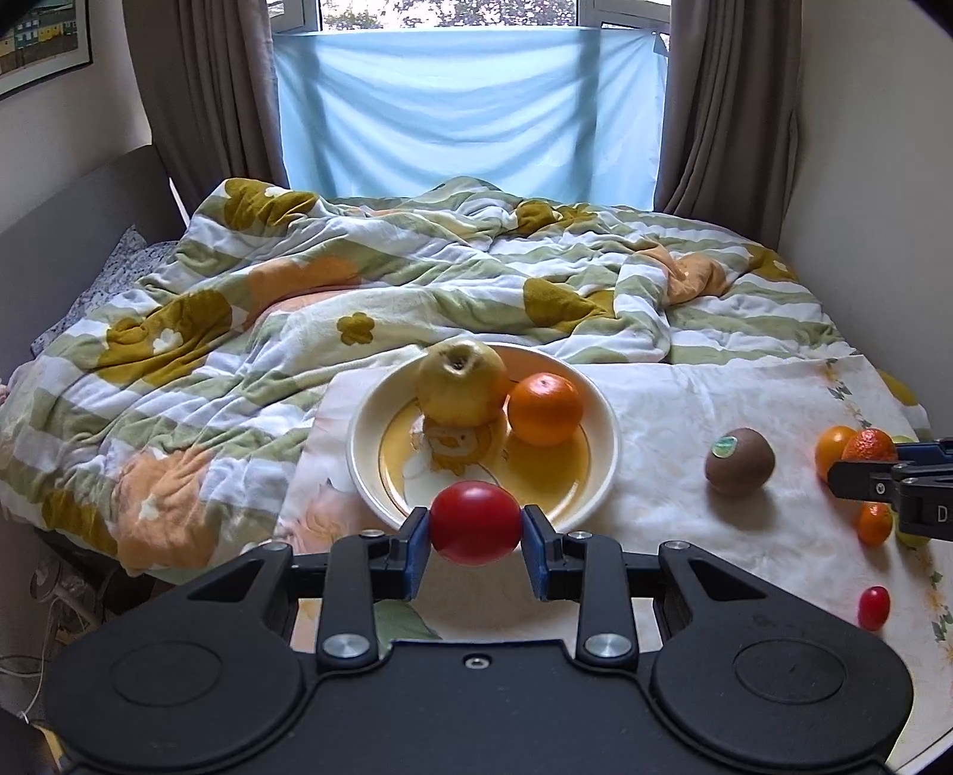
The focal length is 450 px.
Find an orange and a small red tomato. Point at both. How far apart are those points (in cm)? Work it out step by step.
Orange: at (544, 410), depth ≈ 31.1 cm
Small red tomato: at (475, 517), depth ≈ 13.5 cm
Difference across the image ≈ 6.0 cm
Depth difference = 31.1 - 13.5 = 17.6 cm
Total distance = √(difference across the image² + depth difference²) = √(6.0² + 17.6²) = 18.6 cm
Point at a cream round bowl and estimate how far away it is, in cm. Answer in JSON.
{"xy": [392, 394], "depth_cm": 35.4}
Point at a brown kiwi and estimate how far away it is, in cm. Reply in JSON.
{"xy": [739, 464], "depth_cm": 28.5}
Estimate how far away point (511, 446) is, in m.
0.336
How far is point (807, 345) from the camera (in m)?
0.730
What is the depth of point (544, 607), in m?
0.254
